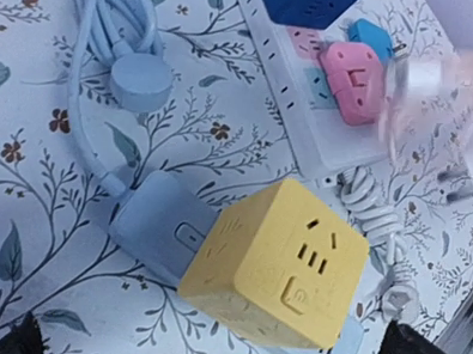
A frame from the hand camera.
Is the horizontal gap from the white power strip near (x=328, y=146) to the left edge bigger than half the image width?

yes

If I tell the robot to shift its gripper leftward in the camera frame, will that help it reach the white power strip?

no

